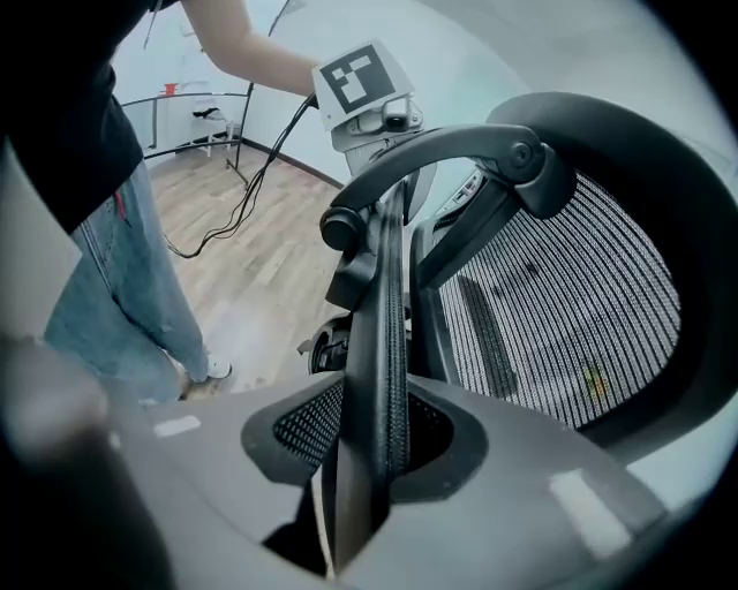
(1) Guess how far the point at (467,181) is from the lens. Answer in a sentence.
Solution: The depth is 177 cm.
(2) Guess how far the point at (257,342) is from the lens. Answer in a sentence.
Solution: The depth is 86 cm.
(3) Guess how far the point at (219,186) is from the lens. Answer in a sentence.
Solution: The depth is 119 cm.
